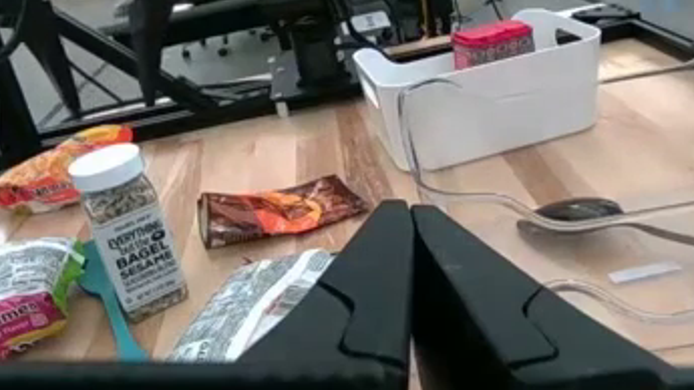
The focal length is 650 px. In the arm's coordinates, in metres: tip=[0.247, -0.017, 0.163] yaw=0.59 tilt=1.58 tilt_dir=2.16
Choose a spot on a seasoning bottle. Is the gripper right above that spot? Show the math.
Seasoning bottle: at (111, 179)
Where the gripper would land: below the image
Offset right in the image ≈ -0.177 m
Offset up in the image ≈ 0.264 m
Image right, in the arm's axes = (cos(yaw), sin(yaw)) = (cos(0.59), sin(0.59)) = (0.831, 0.556)
Image up, in the arm's axes = (-sin(yaw), cos(yaw)) = (-0.556, 0.831)
Move = offset right × image right + offset up × image up = -0.177 × (0.831, 0.556) + 0.264 × (-0.556, 0.831) = (-0.294, 0.121) m
New position = tip + move = (0.247, -0.017) + (-0.294, 0.121) = (-0.047, 0.104) m
Length of the move = √((-0.294)² + 0.121²) = 0.318 m
Lined up (within 0.02 m)? 0.318 ≥ 0.02, so no
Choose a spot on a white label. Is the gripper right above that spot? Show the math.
White label: at (133, 238)
Where the gripper would land: below the image
Offset right in the image ≈ -0.179 m
Offset up in the image ≈ 0.269 m
Image right, in the arm's axes = (cos(yaw), sin(yaw)) = (cos(0.59), sin(0.59)) = (0.831, 0.556)
Image up, in the arm's axes = (-sin(yaw), cos(yaw)) = (-0.556, 0.831)
Move = offset right × image right + offset up × image up = -0.179 × (0.831, 0.556) + 0.269 × (-0.556, 0.831) = (-0.298, 0.124) m
New position = tip + move = (0.247, -0.017) + (-0.298, 0.124) = (-0.051, 0.107) m
Length of the move = √((-0.298)² + 0.124²) = 0.323 m
Lined up (within 0.02 m)? 0.323 ≥ 0.02, so no
